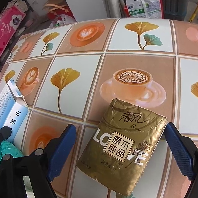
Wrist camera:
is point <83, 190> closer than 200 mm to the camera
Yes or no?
Yes.
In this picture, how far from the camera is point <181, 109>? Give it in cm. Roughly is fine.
11
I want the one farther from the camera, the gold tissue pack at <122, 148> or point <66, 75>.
point <66, 75>
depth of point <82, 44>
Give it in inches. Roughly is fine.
8
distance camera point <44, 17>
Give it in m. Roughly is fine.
1.55
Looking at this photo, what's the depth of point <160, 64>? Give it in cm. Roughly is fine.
13
